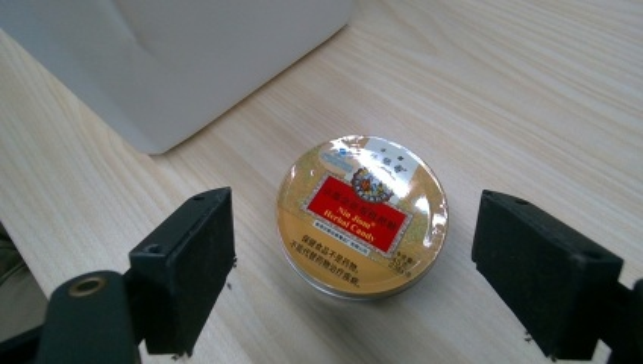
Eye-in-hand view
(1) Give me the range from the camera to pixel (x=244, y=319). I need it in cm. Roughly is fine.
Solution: About 14cm from the camera.
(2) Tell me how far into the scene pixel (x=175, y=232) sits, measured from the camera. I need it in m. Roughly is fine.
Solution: Approximately 0.07m.
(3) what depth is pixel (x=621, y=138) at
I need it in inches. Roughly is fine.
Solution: Pixel (x=621, y=138) sits about 7in away.
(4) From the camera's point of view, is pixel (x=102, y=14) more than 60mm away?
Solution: Yes
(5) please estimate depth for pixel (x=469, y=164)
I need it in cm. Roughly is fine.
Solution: 17cm, roughly.
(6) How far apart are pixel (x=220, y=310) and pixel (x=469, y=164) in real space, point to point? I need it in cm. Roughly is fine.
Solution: Somewhere around 14cm.
